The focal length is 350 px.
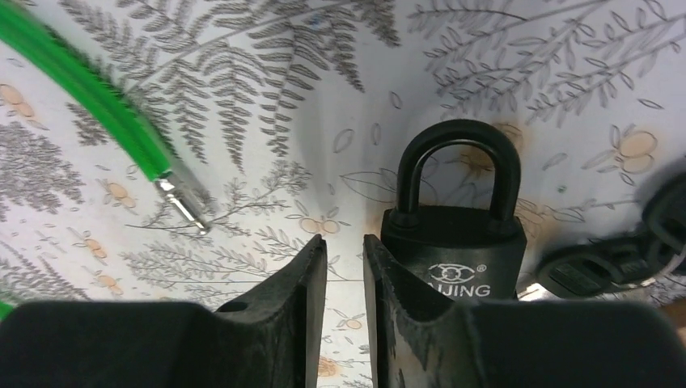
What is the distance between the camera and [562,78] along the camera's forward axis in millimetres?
108

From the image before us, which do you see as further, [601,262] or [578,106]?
[601,262]

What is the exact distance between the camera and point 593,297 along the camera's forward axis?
146mm

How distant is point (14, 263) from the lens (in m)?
0.252

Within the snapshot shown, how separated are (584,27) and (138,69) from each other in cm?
15.5

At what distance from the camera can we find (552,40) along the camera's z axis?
0.103 metres

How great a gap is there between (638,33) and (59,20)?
19.6 centimetres

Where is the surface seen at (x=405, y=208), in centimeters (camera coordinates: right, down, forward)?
(2.2, 0.4, 13.0)

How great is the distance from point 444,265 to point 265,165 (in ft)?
0.277

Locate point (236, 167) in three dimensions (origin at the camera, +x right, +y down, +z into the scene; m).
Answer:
(-0.049, -0.014, 0.156)

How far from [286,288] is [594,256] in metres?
0.119

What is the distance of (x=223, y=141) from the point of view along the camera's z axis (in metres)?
0.149

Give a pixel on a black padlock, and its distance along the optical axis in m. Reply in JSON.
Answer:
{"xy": [458, 234], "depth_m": 0.128}

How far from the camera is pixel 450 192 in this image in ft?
0.462

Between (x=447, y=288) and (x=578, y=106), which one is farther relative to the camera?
(x=447, y=288)

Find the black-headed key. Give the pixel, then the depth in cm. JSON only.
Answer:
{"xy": [599, 267], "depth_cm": 13.8}

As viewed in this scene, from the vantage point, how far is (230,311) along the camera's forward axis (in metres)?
0.071

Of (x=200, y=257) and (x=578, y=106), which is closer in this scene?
(x=578, y=106)

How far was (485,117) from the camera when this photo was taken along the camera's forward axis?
0.395ft
